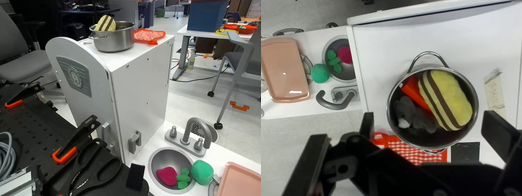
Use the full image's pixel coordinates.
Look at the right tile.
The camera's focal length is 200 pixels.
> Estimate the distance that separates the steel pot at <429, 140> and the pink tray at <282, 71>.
It's about 60.7 centimetres.
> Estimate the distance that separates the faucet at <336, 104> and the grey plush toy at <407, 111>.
It's about 34.1 centimetres.
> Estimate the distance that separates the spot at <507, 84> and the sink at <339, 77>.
It's about 53.9 centimetres.
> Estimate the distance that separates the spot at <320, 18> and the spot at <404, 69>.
It's about 92.6 centimetres.
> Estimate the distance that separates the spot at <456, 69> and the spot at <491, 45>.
It's about 5.8 centimetres.
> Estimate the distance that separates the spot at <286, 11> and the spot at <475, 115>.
It's about 114.7 centimetres.
